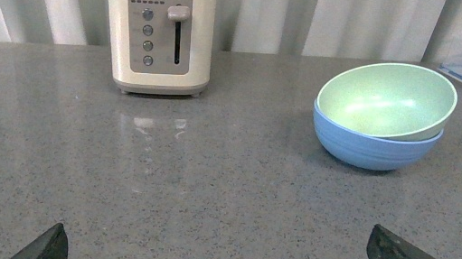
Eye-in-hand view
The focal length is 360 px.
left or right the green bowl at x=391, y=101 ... right
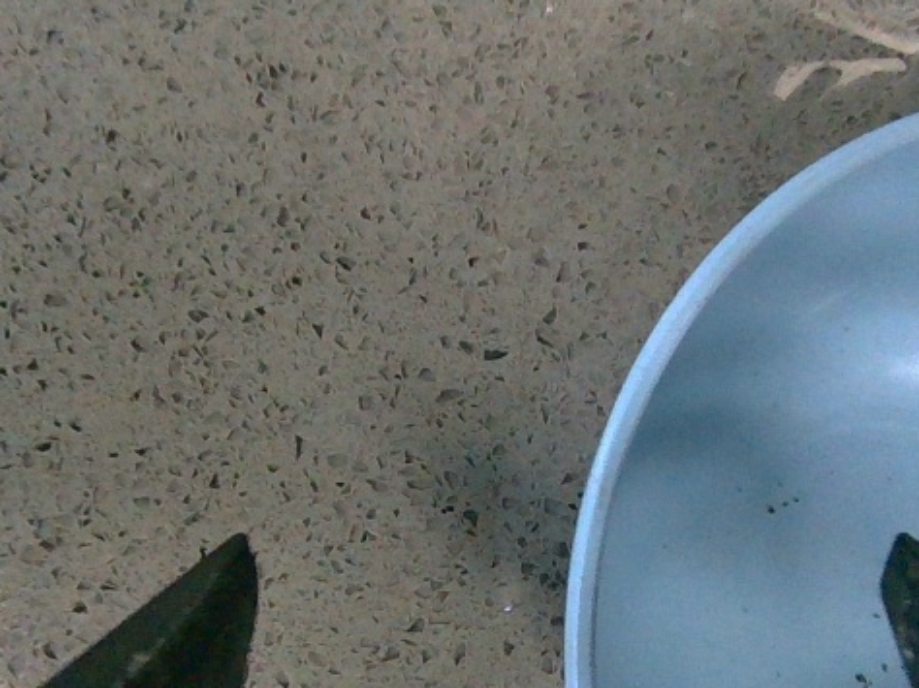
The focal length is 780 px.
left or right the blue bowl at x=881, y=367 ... right
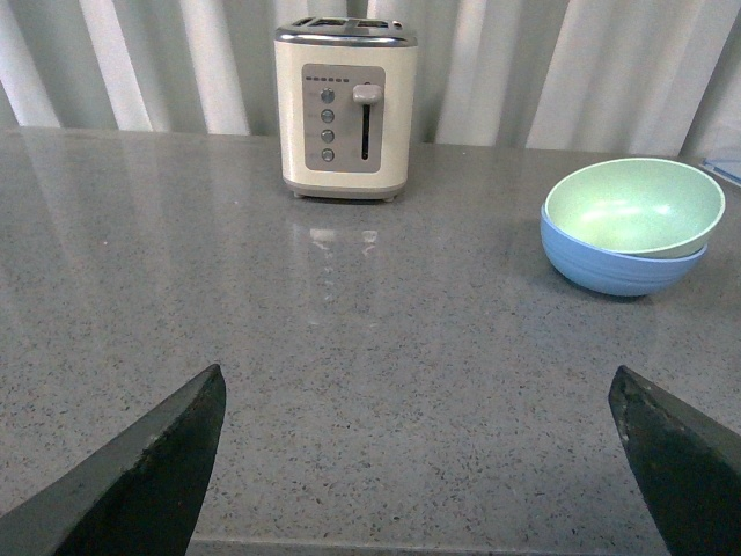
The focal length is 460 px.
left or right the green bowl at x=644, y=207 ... right
